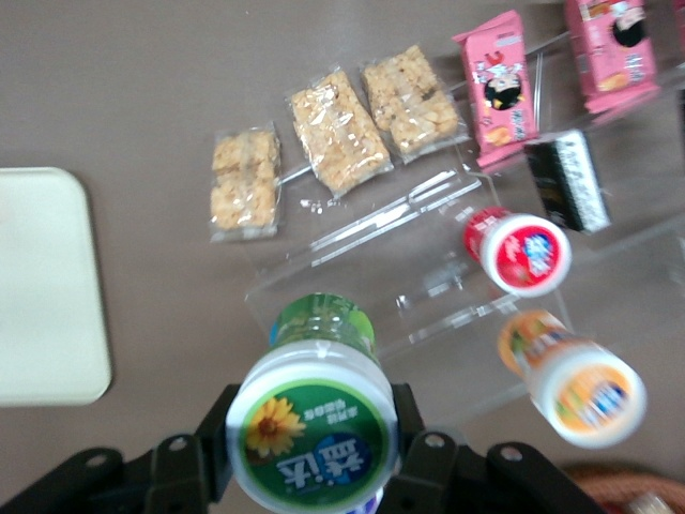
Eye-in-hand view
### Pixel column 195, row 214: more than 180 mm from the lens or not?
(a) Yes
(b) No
(a)

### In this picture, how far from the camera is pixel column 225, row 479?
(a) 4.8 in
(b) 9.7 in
(a)

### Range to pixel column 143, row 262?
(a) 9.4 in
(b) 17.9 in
(b)

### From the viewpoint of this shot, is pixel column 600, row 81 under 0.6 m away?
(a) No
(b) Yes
(b)

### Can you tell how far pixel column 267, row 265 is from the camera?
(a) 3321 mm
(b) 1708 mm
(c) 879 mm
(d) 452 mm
(d)

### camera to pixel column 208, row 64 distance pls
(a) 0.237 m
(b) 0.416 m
(b)

